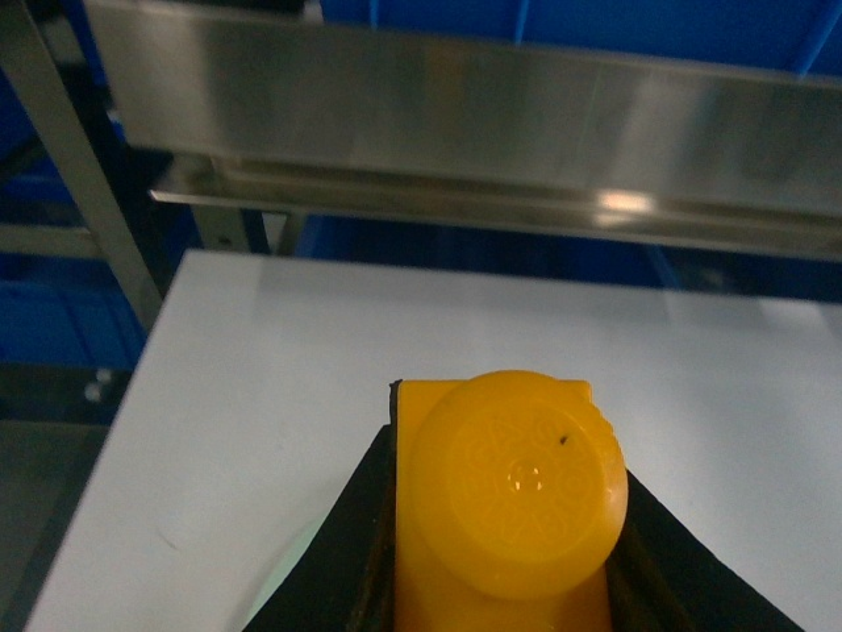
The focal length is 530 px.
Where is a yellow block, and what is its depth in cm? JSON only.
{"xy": [513, 487], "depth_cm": 6.5}
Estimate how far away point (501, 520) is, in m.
0.063
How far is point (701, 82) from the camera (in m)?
0.247
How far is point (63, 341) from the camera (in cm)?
81.6
